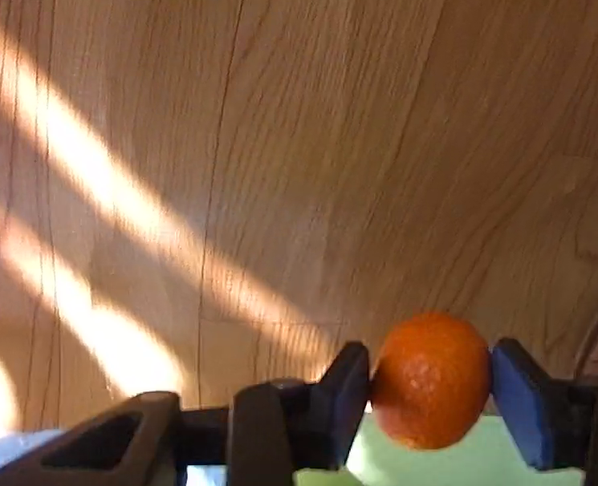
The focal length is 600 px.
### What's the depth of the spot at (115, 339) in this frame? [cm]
It's roughly 36.0 centimeters from the lens.

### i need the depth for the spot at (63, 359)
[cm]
The camera is 35.3 centimeters from the spot at (63, 359).

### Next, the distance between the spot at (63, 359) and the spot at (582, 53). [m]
0.349 meters

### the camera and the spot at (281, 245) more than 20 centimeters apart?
yep

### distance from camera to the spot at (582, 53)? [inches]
I'd estimate 10.6 inches.

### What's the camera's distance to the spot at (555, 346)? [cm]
Roughly 42.4 centimeters from the viewpoint.

